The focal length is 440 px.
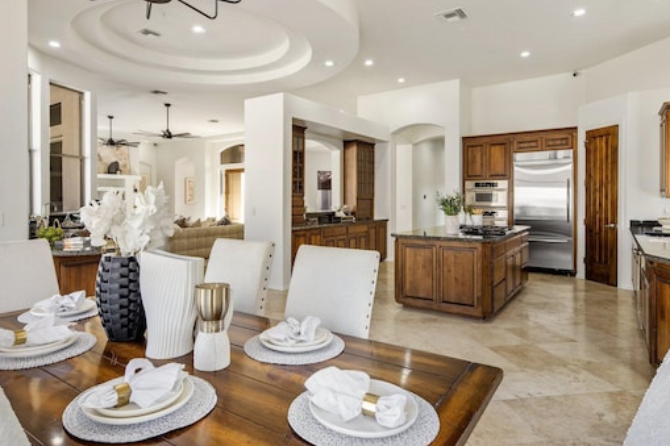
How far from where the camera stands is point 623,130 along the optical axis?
20.8 feet

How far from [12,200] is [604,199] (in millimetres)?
7264

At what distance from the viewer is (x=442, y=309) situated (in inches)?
186

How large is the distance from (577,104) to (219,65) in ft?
18.6

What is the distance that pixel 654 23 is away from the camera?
5715mm

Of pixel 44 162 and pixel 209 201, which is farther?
pixel 209 201

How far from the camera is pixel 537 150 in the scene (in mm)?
7602

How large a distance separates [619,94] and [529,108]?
1344 millimetres

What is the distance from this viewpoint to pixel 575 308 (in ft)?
17.1

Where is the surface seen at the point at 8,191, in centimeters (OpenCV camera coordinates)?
(-255, -25, 332)

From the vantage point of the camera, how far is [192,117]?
10014mm

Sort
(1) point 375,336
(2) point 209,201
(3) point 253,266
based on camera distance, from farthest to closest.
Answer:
(2) point 209,201 → (1) point 375,336 → (3) point 253,266

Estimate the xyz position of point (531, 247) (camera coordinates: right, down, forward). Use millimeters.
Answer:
(3248, 429, 7642)

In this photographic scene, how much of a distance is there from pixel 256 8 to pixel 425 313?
3.55m

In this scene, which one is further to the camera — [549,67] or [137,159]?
[137,159]

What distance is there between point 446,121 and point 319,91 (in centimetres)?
235

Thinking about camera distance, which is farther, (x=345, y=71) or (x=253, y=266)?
(x=345, y=71)

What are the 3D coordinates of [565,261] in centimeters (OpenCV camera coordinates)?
(366, 62, 735)

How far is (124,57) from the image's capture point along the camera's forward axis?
618 centimetres

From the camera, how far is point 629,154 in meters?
6.31

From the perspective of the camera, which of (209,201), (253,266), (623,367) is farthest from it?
(209,201)

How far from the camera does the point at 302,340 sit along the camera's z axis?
1.46 metres

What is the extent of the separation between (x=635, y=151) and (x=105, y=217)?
6827 mm
